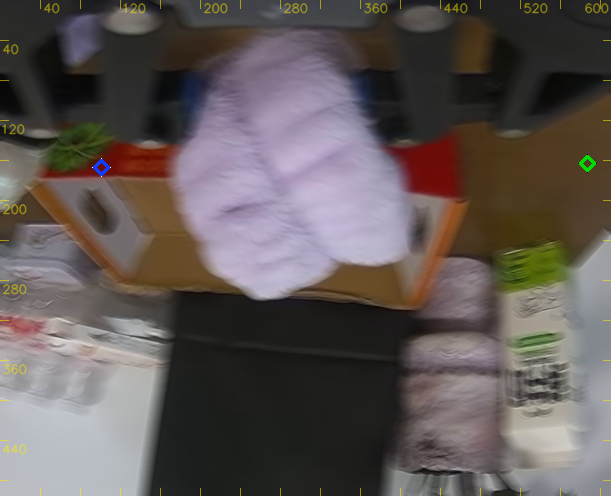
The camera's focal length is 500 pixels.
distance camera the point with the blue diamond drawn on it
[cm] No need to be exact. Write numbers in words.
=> thirty-four centimetres
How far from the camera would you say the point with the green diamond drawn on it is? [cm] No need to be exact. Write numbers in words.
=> thirty-seven centimetres
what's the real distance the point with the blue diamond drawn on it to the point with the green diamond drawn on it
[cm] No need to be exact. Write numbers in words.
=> thirty-nine centimetres
